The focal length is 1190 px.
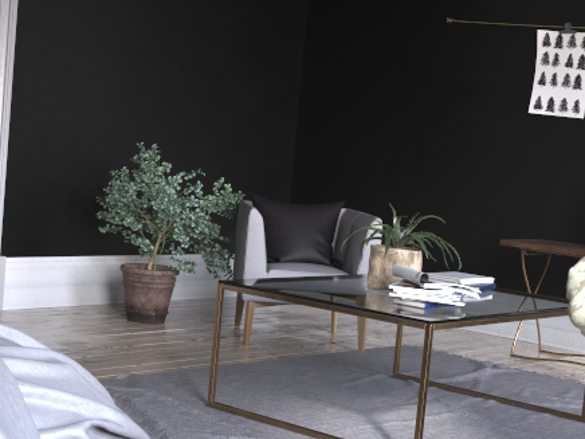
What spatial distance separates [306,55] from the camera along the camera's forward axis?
9365 mm

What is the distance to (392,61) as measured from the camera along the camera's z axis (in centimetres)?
885

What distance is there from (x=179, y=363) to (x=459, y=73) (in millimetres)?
3425

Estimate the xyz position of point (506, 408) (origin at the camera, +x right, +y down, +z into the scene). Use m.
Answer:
(1.03, 0.91, 5.76)

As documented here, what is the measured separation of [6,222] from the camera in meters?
7.33

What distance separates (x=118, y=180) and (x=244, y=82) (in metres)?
1.82

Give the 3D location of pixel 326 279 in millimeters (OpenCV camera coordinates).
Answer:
(158, 282, 5553)

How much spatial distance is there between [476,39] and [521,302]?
3.47 m

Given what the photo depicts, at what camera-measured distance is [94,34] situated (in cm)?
772

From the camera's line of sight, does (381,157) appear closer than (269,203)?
No

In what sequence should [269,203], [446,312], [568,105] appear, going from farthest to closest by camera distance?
1. [568,105]
2. [269,203]
3. [446,312]

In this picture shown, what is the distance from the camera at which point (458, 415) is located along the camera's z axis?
5.50 meters

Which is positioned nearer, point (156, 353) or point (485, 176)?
point (156, 353)

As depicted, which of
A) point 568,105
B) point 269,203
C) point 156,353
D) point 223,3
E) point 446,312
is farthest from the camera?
point 223,3

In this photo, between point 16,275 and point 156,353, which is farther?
point 16,275

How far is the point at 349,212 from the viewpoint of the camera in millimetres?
7530

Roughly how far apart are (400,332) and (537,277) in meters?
2.14

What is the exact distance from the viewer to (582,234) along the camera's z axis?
7.89m

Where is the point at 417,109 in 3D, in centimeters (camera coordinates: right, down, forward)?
(91, -80, 871)

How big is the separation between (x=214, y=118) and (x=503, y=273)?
7.69 ft

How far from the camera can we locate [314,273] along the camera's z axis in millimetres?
6949

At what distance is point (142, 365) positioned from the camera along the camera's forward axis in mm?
5989

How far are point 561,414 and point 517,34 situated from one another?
11.0ft
